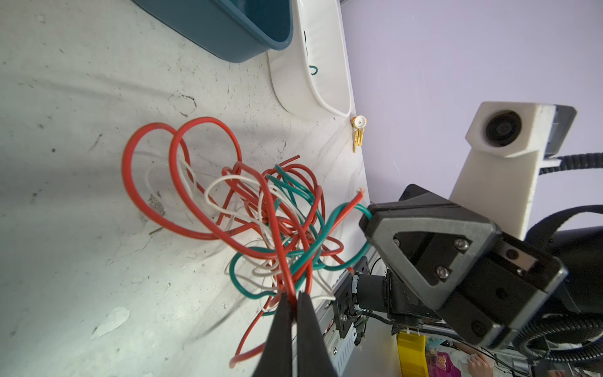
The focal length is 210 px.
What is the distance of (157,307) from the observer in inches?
5.91

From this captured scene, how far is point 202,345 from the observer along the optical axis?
17.3cm

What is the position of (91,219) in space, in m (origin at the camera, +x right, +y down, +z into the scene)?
(-0.123, 0.019, 0.127)

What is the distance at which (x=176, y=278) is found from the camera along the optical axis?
0.163m

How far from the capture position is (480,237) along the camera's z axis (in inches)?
5.16

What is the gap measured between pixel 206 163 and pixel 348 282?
350mm

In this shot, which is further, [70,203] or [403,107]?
[403,107]

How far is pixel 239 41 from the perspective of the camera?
0.191 meters

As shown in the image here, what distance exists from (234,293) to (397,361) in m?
0.745

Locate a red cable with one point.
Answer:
(279,254)

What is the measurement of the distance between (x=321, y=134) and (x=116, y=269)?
355 mm

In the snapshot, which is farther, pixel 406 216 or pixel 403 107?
pixel 403 107

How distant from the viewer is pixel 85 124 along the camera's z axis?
13.0 centimetres

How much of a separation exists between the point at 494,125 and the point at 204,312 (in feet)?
0.834

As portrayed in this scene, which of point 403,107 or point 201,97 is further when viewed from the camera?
point 403,107

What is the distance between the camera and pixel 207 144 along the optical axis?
20.1cm

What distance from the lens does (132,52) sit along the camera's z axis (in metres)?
0.157

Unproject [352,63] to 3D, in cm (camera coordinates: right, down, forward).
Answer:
(18.9, -38.2, 71.1)
